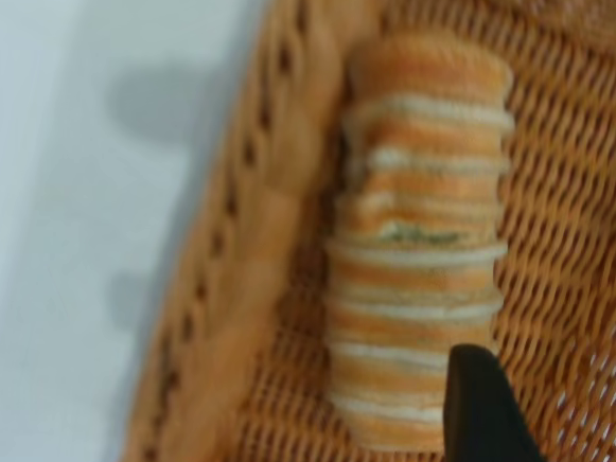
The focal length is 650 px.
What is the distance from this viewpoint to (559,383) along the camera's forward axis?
28.3 centimetres

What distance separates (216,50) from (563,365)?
0.652 feet

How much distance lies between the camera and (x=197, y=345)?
19.5 centimetres

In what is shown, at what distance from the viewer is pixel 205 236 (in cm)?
19.1

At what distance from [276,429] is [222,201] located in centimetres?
13.0

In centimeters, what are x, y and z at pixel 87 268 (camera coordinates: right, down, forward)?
(-9.1, 1.6, 27.1)

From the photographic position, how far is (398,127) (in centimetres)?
23.0

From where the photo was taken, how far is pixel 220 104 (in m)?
0.268

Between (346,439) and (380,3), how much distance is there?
0.180 m

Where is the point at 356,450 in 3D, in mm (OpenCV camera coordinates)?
(21, 97, 283)

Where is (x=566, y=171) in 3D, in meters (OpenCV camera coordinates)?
(0.106, -0.025, 0.266)

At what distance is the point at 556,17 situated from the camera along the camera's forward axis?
0.823ft

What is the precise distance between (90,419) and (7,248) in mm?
79

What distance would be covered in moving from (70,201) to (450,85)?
0.155 m

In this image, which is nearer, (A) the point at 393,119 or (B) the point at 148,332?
(A) the point at 393,119

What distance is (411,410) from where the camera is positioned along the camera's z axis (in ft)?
0.814

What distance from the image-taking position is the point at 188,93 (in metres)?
0.266

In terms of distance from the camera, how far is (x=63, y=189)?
0.265m

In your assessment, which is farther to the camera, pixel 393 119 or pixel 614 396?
pixel 614 396

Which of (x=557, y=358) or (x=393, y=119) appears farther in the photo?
(x=557, y=358)

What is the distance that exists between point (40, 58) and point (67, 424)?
150 mm
